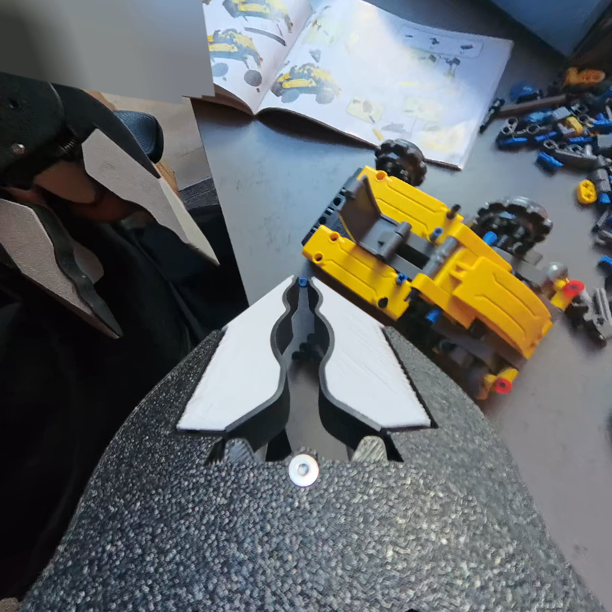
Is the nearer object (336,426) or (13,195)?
(336,426)

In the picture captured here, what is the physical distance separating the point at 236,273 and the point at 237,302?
0.119 ft

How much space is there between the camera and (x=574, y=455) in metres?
0.14

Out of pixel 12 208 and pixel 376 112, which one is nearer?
pixel 12 208

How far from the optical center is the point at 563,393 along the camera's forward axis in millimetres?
153

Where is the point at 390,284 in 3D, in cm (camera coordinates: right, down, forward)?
(4.9, -1.3, 15.0)

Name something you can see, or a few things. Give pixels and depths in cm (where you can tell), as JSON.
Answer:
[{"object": "small blue pin", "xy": [302, 282]}, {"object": "open instruction booklet", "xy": [364, 76], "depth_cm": 21.8}]

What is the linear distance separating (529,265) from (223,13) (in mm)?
328

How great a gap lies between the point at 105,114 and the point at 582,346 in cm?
31.8

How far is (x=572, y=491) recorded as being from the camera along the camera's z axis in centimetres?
14.2

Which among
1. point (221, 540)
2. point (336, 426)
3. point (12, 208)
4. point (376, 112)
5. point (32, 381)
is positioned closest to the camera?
point (221, 540)

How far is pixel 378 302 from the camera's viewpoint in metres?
0.15

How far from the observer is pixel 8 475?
167 mm

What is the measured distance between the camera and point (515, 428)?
0.15 metres

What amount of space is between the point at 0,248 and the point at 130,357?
126 millimetres

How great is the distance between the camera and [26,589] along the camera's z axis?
0.20 metres

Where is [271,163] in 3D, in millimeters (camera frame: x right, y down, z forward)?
(-30, -122, 221)

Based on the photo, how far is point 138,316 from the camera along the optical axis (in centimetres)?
25.7
